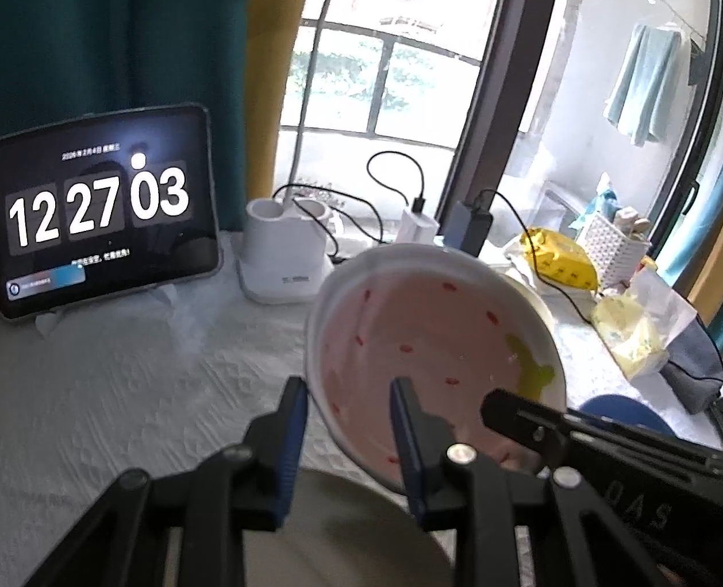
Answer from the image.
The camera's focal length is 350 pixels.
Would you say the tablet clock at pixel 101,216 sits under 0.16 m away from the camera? no
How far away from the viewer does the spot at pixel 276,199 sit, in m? 0.365 m
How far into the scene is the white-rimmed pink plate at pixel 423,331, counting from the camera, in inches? 7.3 in
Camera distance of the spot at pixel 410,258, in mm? 175 mm
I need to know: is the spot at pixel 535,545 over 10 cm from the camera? no
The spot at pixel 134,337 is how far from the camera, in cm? 26.0 cm
